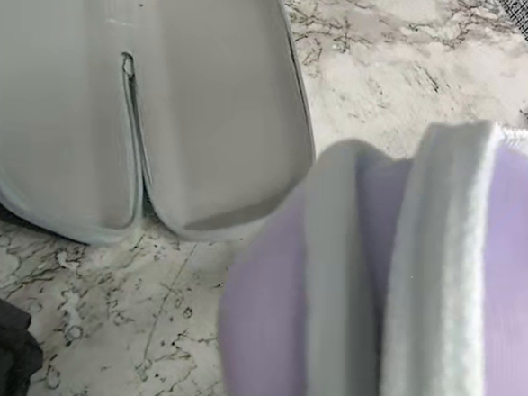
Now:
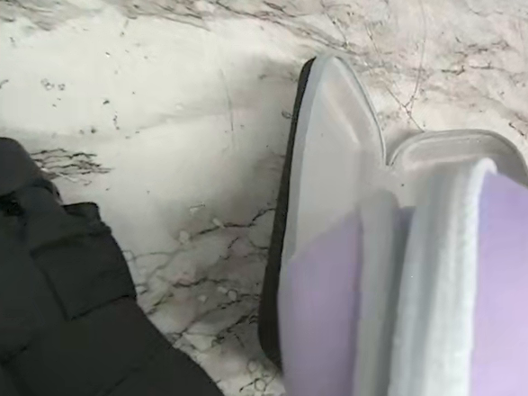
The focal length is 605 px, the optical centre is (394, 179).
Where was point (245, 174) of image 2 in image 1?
out of view
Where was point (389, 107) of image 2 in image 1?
out of view
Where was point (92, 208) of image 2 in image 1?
out of view
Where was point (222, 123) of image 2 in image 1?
out of view
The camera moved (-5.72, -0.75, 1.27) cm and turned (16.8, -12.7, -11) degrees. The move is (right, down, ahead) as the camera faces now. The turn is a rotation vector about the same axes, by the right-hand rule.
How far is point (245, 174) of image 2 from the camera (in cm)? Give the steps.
Match in image 1: out of view, so can't triangulate
Depth ≈ 31.5 cm
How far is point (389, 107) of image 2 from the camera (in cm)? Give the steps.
Match in image 1: out of view, so can't triangulate
Depth ≈ 41.9 cm
